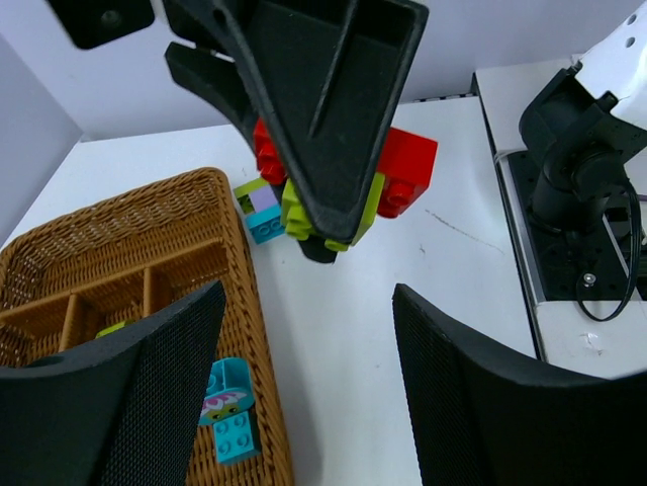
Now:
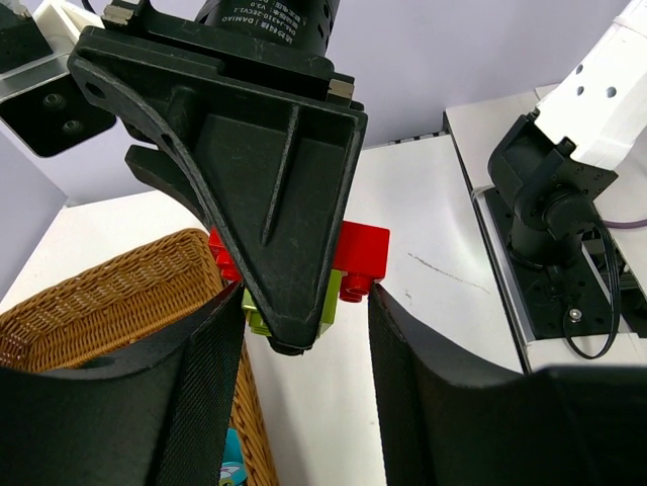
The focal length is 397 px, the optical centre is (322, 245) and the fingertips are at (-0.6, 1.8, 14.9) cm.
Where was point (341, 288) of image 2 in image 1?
[381, 194]
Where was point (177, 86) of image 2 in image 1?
out of view
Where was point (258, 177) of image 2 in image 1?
[308, 69]
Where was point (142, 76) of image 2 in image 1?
out of view
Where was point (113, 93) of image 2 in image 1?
out of view
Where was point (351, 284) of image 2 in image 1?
[392, 191]
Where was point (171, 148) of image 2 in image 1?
[222, 28]
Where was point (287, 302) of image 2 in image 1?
[331, 195]
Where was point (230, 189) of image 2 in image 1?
[279, 79]
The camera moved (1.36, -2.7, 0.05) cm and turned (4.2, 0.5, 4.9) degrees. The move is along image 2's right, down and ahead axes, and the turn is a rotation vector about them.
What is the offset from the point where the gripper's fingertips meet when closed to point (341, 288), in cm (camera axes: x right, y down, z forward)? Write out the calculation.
Same point in image 1: (381, 194)
Lens distortion: small
Corrected for the turn = (381, 194) rotated by (-4.2, -0.5, -4.9) degrees = (374, 219)
Shift in y = 219 - 288 = -69 px
Pixels from centre = 219 - 245 = -26 px
Depth = (focal length × move down - pixels from centre × move ahead) / shift = (397 × (-2.7) - (-26) × 0.05) / (-69) = (-1071.9 - (-1.3)) / (-69) = -1070.6 / (-69) = 15.5 cm
Right of the camera = (x - centre x) × depth / focal length = (341 - 322) × 15.5 / 397 = 0.7 cm
Down from the camera = (y - centre y) × depth / focal length = (288 - 245) × 15.5 / 397 = 1.7 cm
Offset = (right, down, depth) - fingertips = (0.7, 1.7, 15.5) - (-0.6, 1.8, 14.9) = (1.3, -0.1, 0.6) cm
Between the fingers? yes
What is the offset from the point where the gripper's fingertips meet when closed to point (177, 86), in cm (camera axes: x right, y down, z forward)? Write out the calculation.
Same point in image 1: out of view, so can't triangulate
Depth by eye ≈ 13.4 cm
Right of the camera = (x - centre x) × depth / focal length = (177 - 322) × 13.4 / 397 = -4.9 cm
Down from the camera = (y - centre y) × depth / focal length = (86 - 245) × 13.4 / 397 = -5.4 cm
Offset = (right, down, depth) - fingertips = (-4.9, -5.4, 13.4) - (-0.6, 1.8, 14.9) = (-4.3, -7.2, -1.5) cm
Between the fingers? no
